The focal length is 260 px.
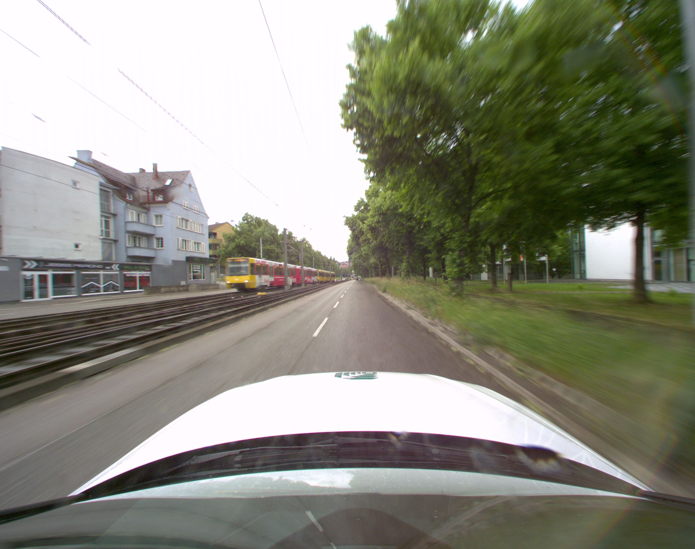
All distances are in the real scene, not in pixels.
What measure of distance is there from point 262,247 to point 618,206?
61676mm

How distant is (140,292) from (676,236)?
42.7 metres

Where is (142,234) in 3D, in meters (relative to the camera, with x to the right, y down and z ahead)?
(-27.58, -5.02, 34.18)

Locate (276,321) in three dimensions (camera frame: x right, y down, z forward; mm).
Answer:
(-2606, 1636, 8966)

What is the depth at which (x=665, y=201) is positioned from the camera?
22.5ft

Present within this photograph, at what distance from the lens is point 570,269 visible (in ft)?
154

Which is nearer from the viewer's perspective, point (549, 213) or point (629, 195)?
point (629, 195)

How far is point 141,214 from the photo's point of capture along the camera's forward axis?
34180 mm

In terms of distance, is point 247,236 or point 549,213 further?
point 247,236

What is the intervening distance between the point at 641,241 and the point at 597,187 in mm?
4196

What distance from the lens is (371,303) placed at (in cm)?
1375

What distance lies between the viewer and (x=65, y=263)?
2196 centimetres

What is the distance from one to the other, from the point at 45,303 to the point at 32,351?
20.6m

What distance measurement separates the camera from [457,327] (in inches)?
239

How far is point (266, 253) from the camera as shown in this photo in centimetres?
6436

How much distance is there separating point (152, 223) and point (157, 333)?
1433 inches

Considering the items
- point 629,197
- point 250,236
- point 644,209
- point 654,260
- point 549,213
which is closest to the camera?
point 629,197

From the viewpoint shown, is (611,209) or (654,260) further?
(654,260)

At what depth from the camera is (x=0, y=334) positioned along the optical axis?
22.9 feet

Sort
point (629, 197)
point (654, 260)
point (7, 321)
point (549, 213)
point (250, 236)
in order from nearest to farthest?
point (629, 197)
point (7, 321)
point (549, 213)
point (654, 260)
point (250, 236)

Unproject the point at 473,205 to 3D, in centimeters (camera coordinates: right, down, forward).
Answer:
(455, -250, 975)

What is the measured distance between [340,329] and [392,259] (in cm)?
3444

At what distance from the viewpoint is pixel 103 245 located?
98.9 feet
